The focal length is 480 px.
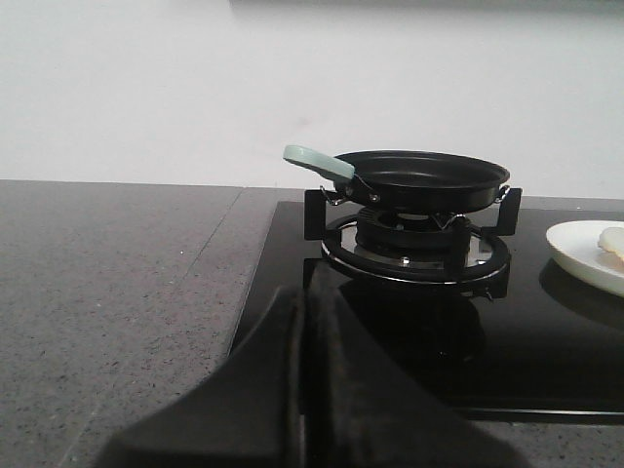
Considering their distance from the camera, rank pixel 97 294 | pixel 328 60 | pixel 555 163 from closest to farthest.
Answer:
pixel 97 294
pixel 328 60
pixel 555 163

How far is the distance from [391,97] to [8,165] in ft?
1.933

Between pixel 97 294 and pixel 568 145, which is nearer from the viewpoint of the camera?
pixel 97 294

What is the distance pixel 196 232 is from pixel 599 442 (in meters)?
0.410

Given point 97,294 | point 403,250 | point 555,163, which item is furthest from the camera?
point 555,163

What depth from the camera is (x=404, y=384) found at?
0.077 meters

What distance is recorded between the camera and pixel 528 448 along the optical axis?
0.760 ft

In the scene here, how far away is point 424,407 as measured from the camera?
2.72 inches

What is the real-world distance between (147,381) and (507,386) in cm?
20.5

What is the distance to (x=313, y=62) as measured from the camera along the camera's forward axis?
2.254 ft

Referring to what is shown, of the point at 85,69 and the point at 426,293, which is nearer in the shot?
the point at 426,293

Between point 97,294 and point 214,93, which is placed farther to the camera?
point 214,93

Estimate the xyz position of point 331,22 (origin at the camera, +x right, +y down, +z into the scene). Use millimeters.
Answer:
(27, -264, 670)

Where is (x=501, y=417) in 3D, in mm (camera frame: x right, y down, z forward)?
(98, 107, 251)

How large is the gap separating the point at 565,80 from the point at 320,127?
35.9cm

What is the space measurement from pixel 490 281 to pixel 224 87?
1.535ft

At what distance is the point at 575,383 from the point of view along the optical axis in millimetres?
278

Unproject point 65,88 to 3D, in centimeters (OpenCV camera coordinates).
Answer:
(-35.8, -18.0, 70.0)

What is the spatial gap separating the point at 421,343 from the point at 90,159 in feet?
2.000

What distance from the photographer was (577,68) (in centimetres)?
69.0

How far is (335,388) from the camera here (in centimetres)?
7.7

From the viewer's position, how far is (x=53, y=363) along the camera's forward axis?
29.1 cm

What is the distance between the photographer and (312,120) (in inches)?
28.05
